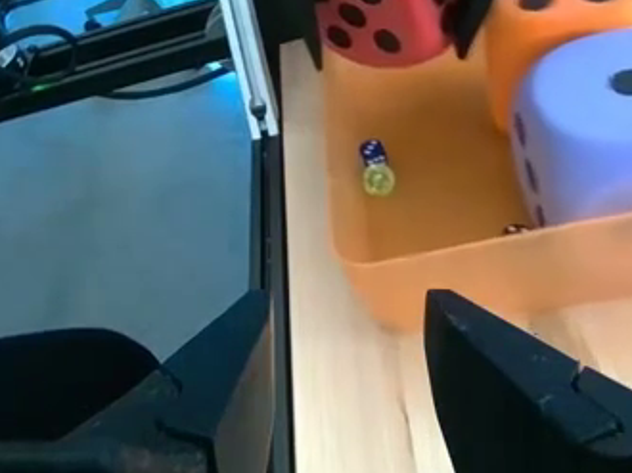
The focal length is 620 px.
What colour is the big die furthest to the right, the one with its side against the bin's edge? It is a light blue-purple.
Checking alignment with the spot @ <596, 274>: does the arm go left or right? right
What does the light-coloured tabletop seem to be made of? Wood, or a wood-look material
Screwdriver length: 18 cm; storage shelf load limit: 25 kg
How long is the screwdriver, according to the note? The screwdriver is 18 cm long.
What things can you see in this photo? There are large and small dice, an orange bin, a pale tabletop, dark gripper fingers, a metal rail and a cable.
